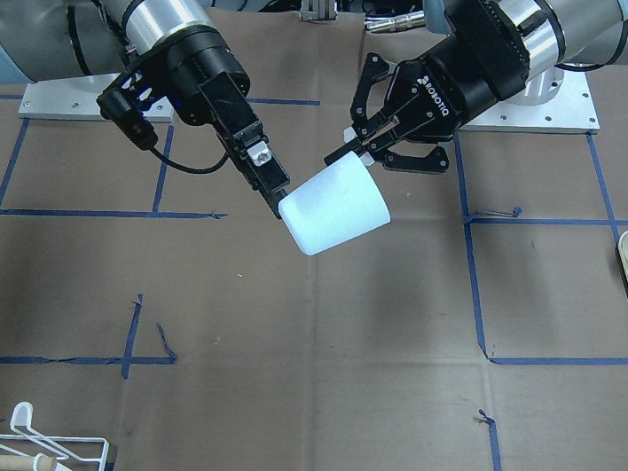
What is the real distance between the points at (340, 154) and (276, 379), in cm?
38.2
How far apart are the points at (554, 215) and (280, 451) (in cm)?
55.9
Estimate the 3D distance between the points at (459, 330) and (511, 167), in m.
0.320
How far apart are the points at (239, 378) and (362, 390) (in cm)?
16.6
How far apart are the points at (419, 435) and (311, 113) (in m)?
0.585
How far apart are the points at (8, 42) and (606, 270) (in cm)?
83.6
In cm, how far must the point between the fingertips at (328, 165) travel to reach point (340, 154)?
1.5
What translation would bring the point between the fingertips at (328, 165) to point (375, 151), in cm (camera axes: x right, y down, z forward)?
4.3, -1.1, -1.1
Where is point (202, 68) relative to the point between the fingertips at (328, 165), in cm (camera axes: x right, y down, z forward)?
-11.0, -8.1, -2.5
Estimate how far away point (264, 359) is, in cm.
85.2
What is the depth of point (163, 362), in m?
0.839
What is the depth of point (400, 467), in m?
0.790
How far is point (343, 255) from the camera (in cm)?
93.8
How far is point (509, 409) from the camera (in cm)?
83.1
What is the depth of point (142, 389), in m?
0.825
